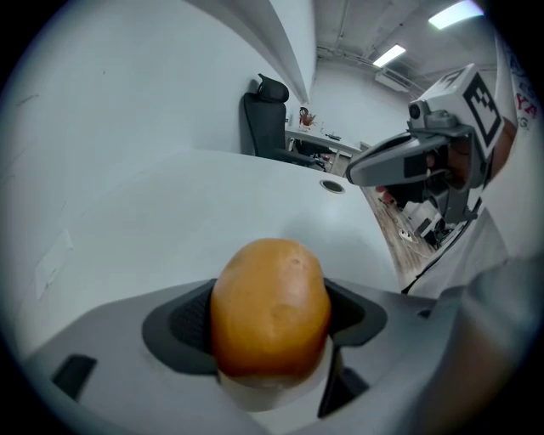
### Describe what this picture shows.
A wide-angle view shows a rounded orange-brown object between gripper jaws over a white table, with a second gripper at the right and an office space behind.

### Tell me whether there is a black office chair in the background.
Yes, a black office chair is in the background.

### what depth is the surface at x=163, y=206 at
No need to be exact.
17 cm.

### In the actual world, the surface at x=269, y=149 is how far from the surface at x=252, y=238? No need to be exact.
90 cm.

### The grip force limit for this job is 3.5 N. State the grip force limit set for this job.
3.5 N

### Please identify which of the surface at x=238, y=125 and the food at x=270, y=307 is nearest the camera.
The food at x=270, y=307.

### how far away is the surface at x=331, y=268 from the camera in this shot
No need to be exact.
13 cm.

